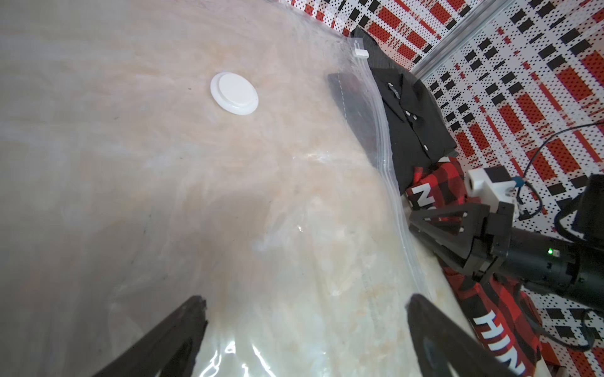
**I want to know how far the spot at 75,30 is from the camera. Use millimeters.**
About 193 mm.

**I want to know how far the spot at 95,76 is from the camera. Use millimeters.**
About 187 mm.

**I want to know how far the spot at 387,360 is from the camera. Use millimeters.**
About 225 mm.

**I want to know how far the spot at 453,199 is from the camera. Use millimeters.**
About 375 mm.

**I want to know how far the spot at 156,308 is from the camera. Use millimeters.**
About 149 mm.

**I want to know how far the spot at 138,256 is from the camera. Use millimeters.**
About 154 mm.

